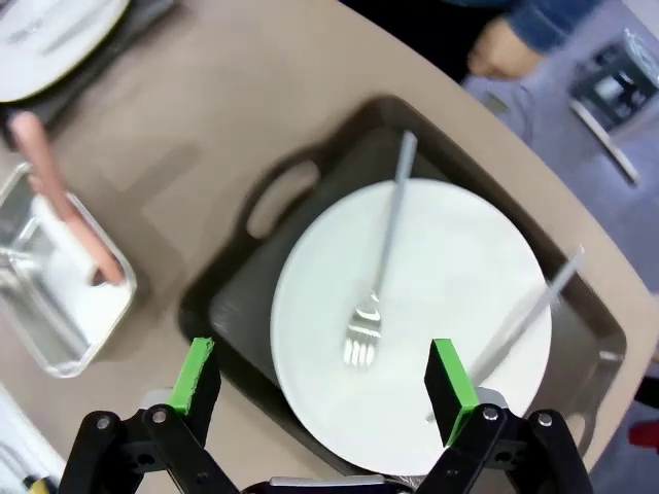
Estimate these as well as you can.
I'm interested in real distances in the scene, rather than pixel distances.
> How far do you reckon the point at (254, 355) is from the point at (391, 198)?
181 mm
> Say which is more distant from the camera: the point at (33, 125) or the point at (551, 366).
the point at (551, 366)
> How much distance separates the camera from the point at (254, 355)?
313 mm
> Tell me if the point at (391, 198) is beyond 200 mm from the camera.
yes
